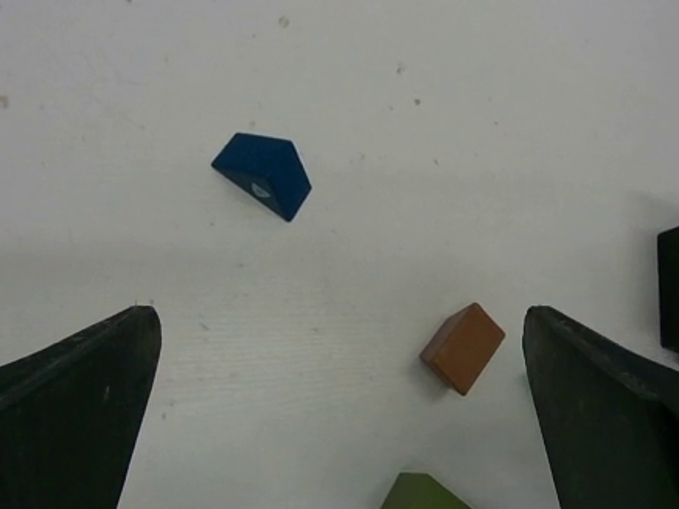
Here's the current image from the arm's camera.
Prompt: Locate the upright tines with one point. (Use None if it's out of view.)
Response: None

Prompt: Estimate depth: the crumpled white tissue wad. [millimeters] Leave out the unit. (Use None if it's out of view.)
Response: None

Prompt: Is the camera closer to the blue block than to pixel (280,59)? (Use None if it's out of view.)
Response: yes

